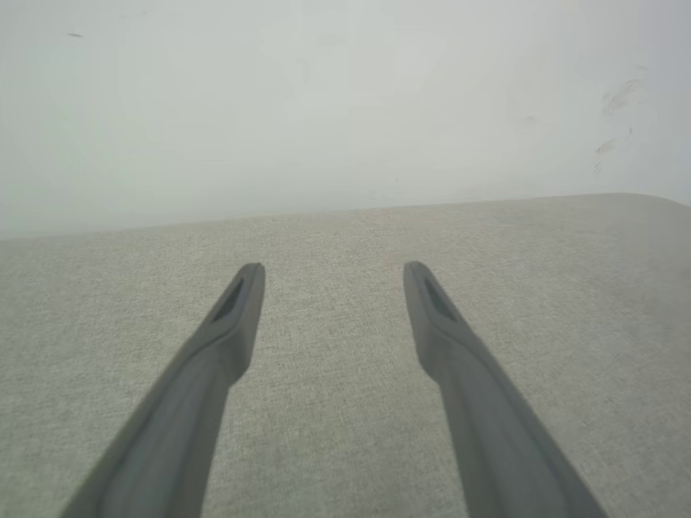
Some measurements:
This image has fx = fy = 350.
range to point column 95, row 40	375 mm.
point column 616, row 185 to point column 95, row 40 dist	924 mm.
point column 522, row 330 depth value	247 mm.
